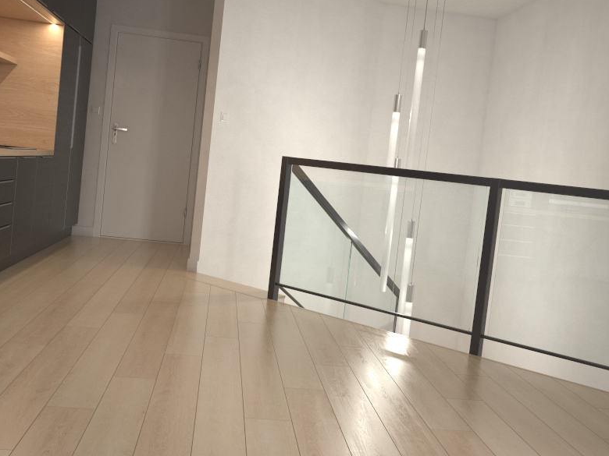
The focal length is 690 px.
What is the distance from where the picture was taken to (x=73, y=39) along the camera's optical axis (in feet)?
19.6

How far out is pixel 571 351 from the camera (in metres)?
3.60

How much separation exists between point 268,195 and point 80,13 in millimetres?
2339

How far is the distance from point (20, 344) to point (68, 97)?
132 inches

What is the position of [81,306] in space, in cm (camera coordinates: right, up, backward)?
(-130, -46, -406)

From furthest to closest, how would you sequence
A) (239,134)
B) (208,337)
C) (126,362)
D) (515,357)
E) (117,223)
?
(117,223) → (515,357) → (239,134) → (208,337) → (126,362)

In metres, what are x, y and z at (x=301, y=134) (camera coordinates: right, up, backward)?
(-0.03, 0.86, -6.36)

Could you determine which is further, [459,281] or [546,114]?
[546,114]

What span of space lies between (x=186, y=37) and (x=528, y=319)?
4.65 m

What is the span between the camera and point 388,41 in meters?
7.15

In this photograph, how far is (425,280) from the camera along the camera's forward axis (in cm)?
413

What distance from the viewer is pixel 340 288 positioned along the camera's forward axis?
4.51 m

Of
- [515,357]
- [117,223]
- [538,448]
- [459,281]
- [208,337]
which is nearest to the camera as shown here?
[538,448]

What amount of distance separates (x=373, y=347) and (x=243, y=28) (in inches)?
118

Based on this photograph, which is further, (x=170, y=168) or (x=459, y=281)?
(x=170, y=168)

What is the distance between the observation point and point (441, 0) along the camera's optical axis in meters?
6.72

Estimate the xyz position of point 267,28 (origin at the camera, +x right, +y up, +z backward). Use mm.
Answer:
(-313, 1689, -5802)

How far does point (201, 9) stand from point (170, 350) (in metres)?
4.52

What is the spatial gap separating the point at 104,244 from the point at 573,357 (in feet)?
14.6

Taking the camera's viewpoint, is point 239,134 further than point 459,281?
Yes

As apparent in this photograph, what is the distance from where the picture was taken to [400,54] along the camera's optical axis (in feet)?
23.6

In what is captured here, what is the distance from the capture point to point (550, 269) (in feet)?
12.0

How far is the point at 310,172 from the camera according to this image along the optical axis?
4.65 meters
